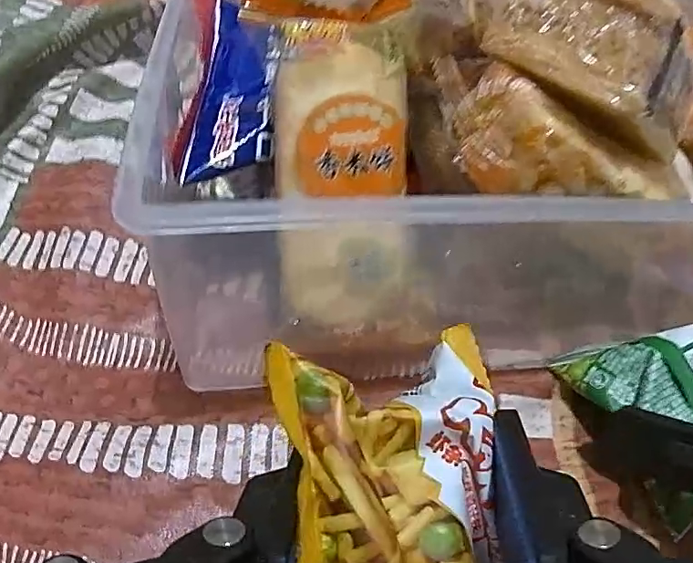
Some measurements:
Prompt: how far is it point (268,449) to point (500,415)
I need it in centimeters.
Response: 6.1

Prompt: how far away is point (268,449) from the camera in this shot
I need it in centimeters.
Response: 13.8

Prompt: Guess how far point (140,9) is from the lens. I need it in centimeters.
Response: 23.5

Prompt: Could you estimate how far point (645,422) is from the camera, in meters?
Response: 0.130

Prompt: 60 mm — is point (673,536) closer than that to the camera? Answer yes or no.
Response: No

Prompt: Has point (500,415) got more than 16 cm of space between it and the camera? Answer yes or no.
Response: No

